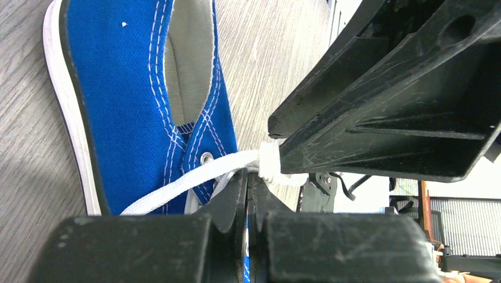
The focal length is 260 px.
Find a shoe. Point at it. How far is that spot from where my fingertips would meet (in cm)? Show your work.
Where the fingertips would meet: pixel (244, 173), depth: about 14.9 cm
Shoe: pixel (133, 57), depth: about 10.2 cm
Ahead = object depth - fingertip depth = 10.2 - 14.9 = -4.7 cm
Right of the fingertips: about -4.4 cm
Down from the fingertips: about -5.3 cm
Distance = sqrt(ahead^2 + right^2 + down^2) = sqrt((-4.7)^2 + (-4.4)^2 + (-5.3)^2) = 8.3 cm
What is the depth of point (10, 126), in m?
0.112
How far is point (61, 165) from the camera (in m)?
0.125
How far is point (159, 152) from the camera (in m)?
0.111
